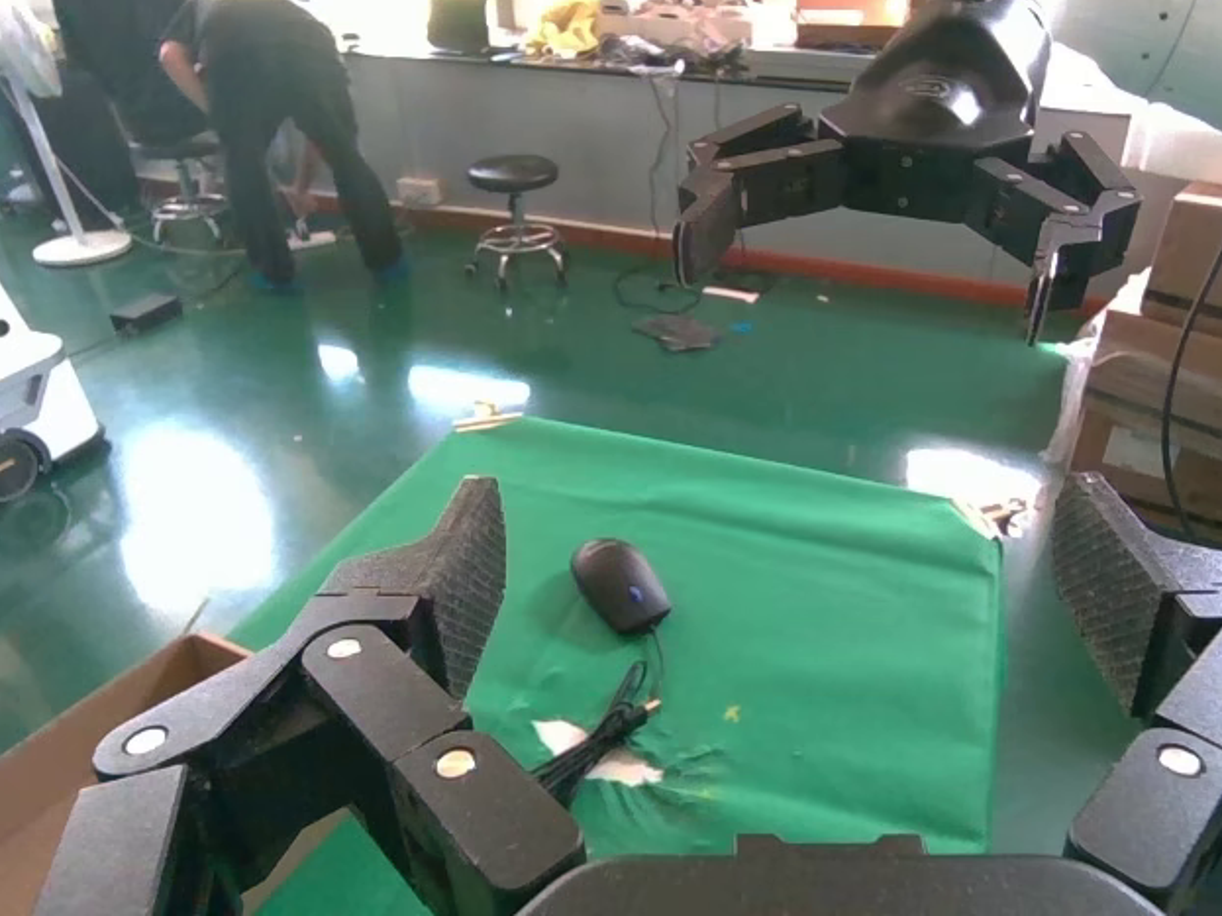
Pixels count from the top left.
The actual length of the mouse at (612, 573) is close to 88 mm.
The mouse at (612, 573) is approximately 56 mm in width.
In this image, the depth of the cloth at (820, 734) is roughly 621 mm.
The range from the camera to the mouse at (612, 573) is 704 mm.
